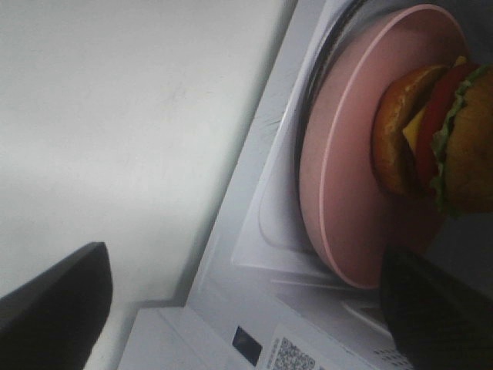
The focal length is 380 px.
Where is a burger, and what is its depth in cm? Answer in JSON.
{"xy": [432, 135], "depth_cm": 25.2}
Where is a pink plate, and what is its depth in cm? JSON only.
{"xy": [351, 219], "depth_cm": 29.7}
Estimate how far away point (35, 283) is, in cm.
8.9
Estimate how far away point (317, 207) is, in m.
0.229
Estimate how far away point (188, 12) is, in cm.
24.7
